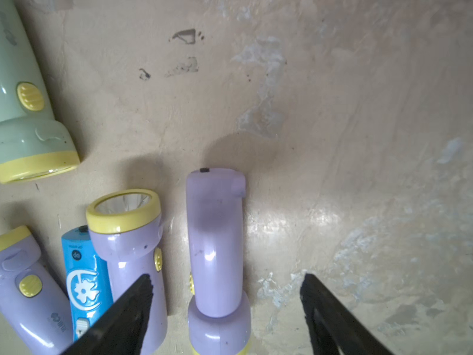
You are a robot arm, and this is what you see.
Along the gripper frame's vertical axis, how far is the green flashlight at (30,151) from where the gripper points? up 4.6 centimeters
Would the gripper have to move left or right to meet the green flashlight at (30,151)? left
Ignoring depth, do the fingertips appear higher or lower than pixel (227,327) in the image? higher
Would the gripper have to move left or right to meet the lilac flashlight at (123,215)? left
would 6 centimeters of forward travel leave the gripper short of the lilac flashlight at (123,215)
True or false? false
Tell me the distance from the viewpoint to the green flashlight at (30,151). 12.4 centimeters
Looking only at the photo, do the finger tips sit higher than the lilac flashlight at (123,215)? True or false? false
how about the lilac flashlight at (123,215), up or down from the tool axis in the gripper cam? up
